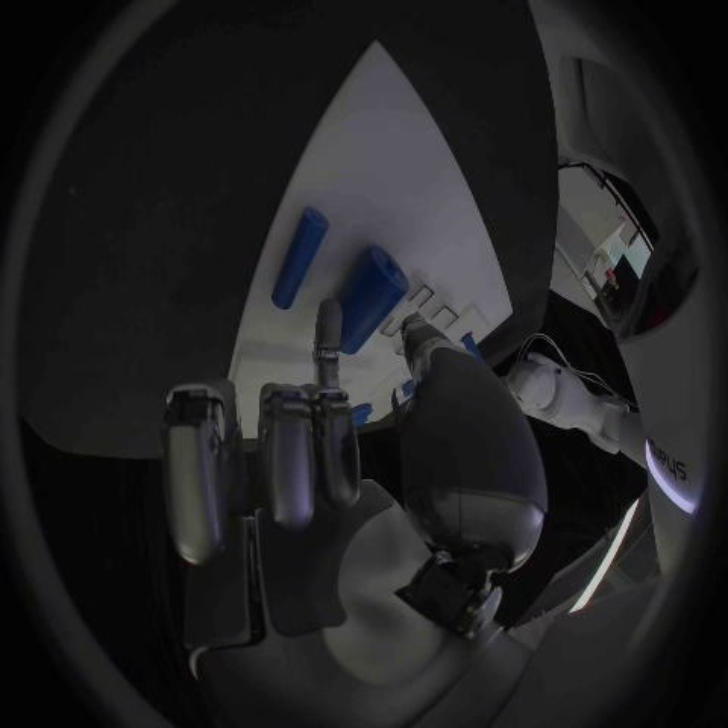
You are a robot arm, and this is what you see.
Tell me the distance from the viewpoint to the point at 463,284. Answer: 7.5 inches.
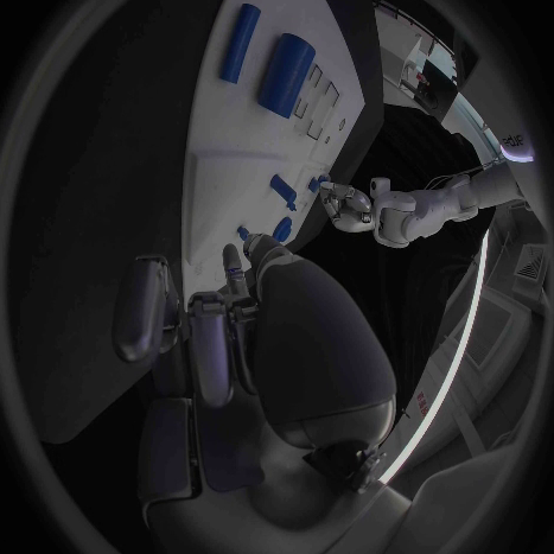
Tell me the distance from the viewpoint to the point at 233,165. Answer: 5.3 inches.
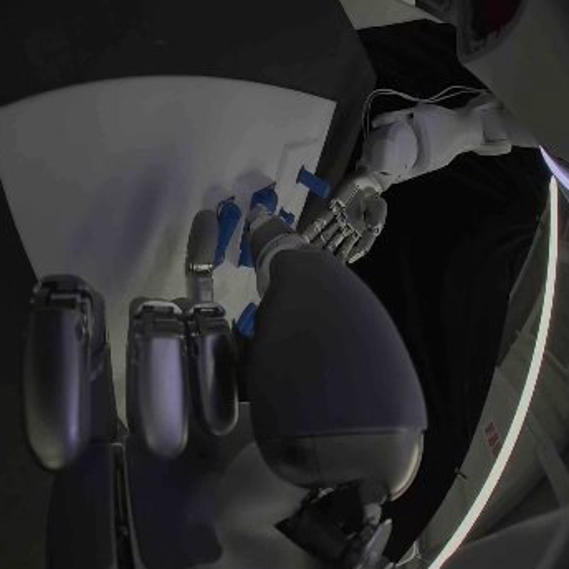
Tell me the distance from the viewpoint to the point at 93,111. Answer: 2.1 inches.
